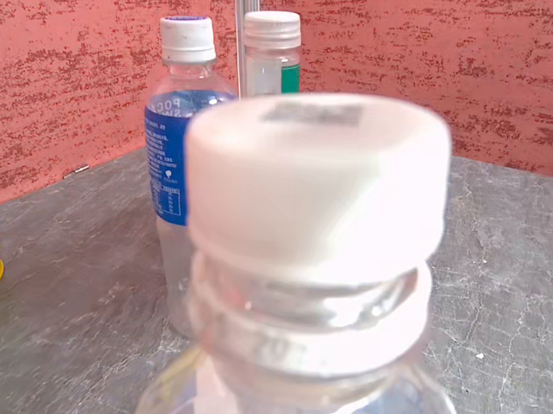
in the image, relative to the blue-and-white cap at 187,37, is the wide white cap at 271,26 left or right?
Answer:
right
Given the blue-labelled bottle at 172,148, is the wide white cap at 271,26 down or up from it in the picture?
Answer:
up
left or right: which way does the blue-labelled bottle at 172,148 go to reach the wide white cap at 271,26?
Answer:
right
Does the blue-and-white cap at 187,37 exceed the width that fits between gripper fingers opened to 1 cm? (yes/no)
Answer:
yes
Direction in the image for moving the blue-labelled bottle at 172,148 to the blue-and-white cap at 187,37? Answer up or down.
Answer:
up
